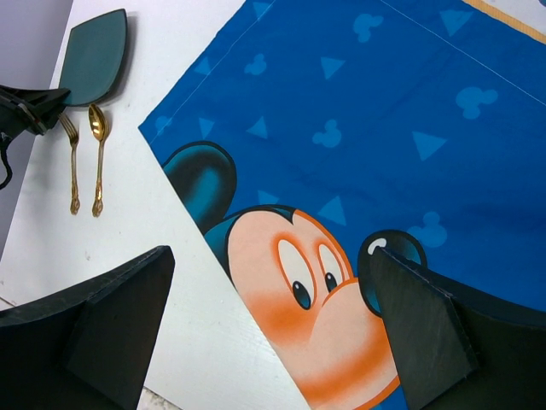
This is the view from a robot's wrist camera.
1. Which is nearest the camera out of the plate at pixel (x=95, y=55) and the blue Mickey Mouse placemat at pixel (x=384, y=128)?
blue Mickey Mouse placemat
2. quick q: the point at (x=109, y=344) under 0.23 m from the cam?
Yep
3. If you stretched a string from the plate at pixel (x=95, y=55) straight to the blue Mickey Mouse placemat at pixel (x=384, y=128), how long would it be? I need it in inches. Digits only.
22.2
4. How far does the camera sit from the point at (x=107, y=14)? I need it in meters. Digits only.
0.633
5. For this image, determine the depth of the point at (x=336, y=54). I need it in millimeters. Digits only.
411
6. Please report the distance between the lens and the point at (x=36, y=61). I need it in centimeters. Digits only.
74.0
